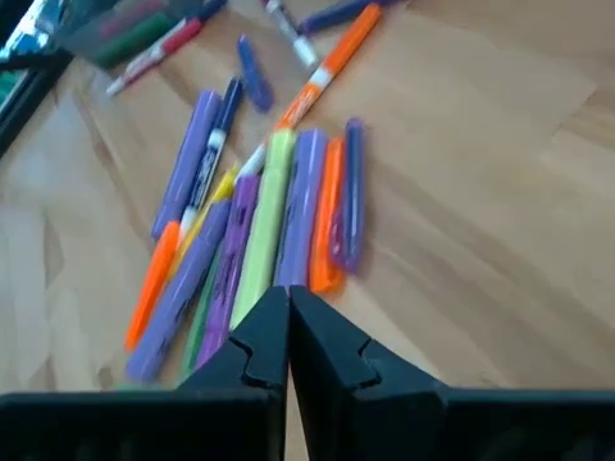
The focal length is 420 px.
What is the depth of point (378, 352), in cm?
6.9
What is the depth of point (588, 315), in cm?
14.1
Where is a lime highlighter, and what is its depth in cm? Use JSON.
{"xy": [262, 247], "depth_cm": 22.1}
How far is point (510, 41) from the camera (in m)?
0.195
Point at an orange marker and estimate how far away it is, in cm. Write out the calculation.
Location: (168, 242)
Endpoints: (130, 349), (175, 221)
Apparent size = √((175 − 130)² + (349 − 221)²) = 136 px
True size ≈ 8.8 cm
Depth = focal length × true size ÷ apparent size = 420 × 8.8 ÷ 136 = 27.2 cm
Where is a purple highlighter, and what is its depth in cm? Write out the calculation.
Location: (182, 287)
Endpoints: (137, 379), (226, 199)
Apparent size = √((226 − 137)² + (379 − 199)²) = 201 px
True size ≈ 11.9 cm
Depth = focal length × true size ÷ apparent size = 420 × 11.9 ÷ 201 = 24.9 cm
